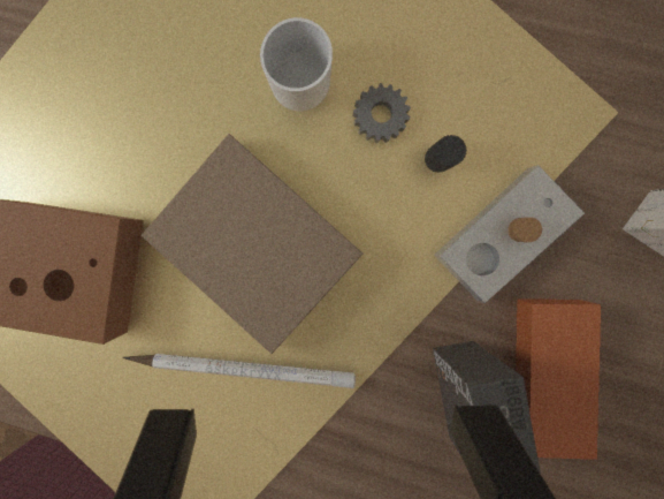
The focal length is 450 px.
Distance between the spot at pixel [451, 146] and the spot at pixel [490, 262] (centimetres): 7
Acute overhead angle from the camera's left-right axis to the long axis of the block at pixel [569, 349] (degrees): 90
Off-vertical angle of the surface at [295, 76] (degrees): 90
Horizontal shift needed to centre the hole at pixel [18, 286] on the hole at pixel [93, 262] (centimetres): 5
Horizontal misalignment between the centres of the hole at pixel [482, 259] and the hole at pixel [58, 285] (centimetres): 24
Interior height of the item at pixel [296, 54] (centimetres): 4
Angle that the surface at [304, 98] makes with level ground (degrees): 89
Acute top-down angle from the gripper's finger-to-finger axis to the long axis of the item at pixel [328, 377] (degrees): 5
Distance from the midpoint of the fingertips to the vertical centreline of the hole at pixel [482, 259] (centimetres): 10
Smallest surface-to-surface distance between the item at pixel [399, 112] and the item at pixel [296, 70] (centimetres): 2
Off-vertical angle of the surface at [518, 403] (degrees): 90
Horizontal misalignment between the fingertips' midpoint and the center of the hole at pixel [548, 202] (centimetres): 15
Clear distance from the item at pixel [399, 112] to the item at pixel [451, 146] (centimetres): 2
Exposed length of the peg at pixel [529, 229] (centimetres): 1
